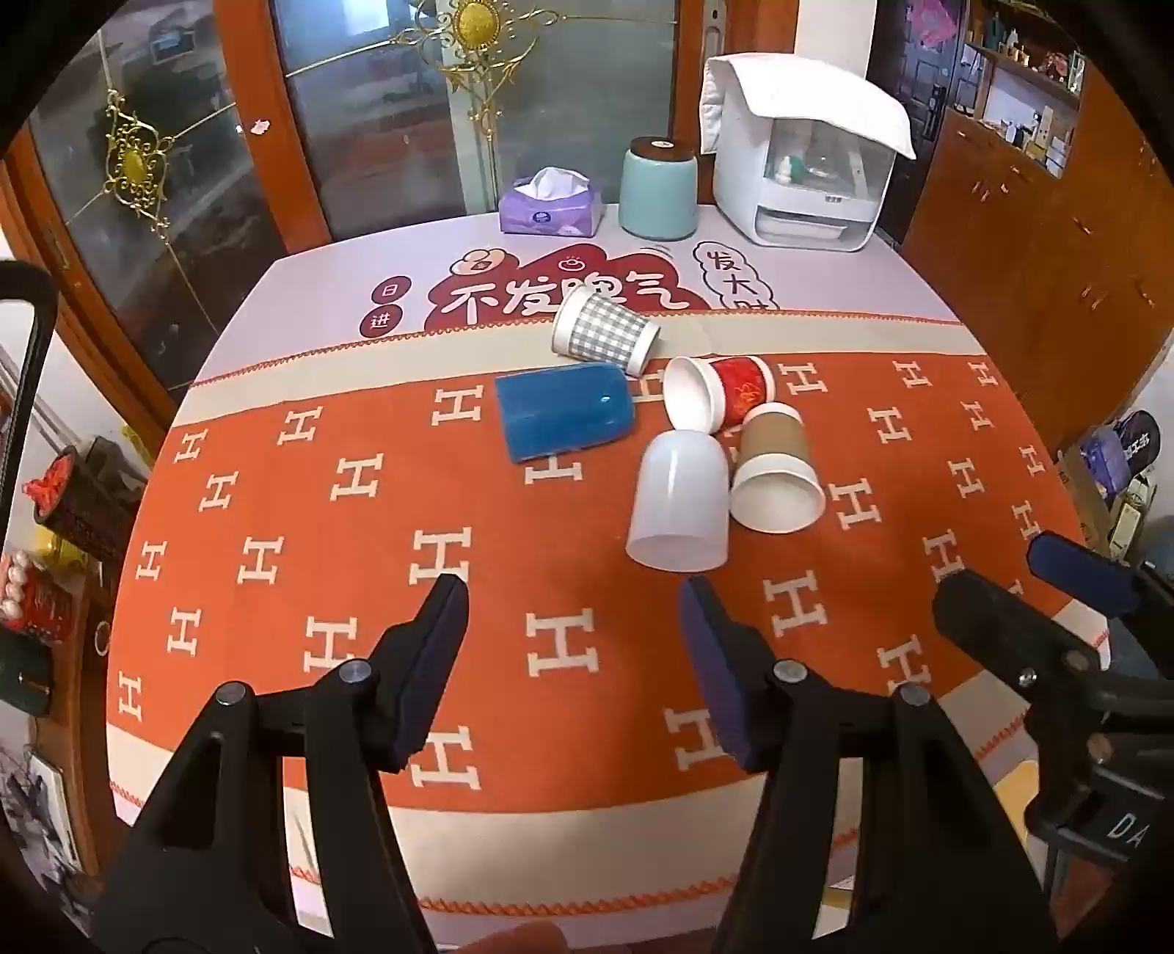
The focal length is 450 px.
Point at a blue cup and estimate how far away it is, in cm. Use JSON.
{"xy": [564, 409], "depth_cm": 34.3}
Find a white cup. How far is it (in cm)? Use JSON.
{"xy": [679, 531], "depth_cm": 28.1}
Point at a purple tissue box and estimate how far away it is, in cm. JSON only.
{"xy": [519, 213], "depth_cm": 57.1}
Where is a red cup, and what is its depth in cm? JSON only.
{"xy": [711, 395], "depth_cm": 33.5}
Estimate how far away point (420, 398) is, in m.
0.42
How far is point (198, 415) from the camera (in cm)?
42.6
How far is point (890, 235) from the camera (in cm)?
224.3
